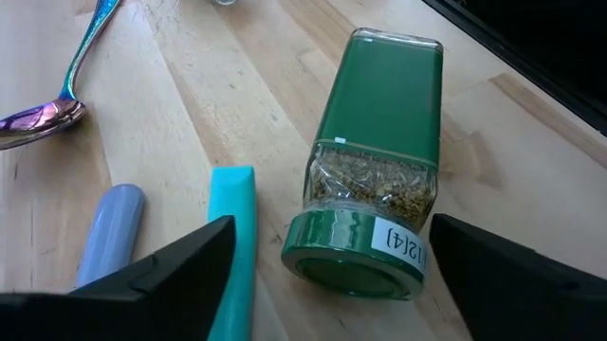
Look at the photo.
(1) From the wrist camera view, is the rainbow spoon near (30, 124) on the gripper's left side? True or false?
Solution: true
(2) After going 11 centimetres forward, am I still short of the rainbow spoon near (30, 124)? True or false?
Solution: false
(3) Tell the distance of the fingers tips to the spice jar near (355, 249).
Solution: 0.029 metres
